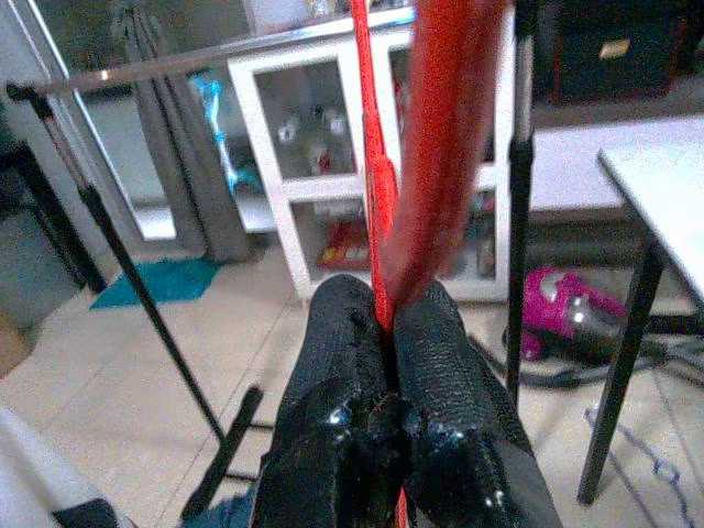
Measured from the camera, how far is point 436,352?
0.066 m

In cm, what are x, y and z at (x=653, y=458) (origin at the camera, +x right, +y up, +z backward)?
(61.0, -40.2, -88.9)

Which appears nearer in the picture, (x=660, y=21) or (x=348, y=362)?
(x=348, y=362)

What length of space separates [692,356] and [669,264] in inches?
32.23

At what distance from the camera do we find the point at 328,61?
1.054 m

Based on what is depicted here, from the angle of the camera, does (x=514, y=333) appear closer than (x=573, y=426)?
Yes

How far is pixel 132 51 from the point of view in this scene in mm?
1385

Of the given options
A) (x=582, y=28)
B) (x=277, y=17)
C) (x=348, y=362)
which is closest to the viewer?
(x=348, y=362)

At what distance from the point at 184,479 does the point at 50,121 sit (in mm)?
801

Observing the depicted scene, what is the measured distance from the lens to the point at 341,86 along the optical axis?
1142 millimetres

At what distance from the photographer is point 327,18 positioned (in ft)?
4.058

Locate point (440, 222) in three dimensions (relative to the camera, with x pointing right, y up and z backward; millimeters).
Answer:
(12, 5, -61)

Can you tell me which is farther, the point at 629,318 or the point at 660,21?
the point at 660,21

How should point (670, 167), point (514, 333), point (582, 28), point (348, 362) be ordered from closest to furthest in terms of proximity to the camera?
point (348, 362) → point (670, 167) → point (514, 333) → point (582, 28)

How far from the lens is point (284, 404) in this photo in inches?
2.55

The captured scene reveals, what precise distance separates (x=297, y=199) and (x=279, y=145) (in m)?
0.154

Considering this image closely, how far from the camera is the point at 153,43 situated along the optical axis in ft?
4.484

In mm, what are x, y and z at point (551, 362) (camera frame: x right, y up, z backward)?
(500, -260, -1106)

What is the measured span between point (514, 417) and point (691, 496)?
1.060m

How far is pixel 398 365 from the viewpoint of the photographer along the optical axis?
67 millimetres

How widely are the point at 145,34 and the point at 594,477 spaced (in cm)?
161.6

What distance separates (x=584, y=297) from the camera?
105.3 cm

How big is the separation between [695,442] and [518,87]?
859mm
